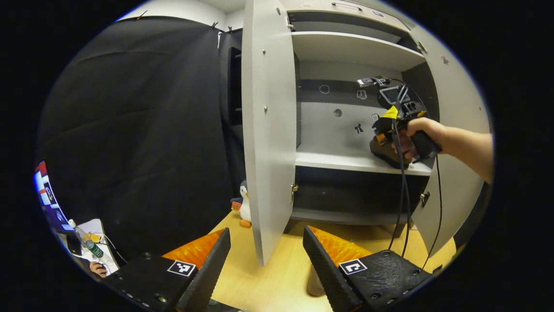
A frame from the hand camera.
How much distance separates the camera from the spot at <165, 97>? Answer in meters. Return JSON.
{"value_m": 0.608}
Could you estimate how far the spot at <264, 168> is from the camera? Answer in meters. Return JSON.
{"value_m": 0.255}
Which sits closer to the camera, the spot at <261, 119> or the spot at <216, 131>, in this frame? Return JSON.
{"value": "spot at <261, 119>"}
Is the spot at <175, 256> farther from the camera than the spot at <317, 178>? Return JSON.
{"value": false}
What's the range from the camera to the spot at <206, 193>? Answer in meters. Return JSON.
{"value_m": 0.893}
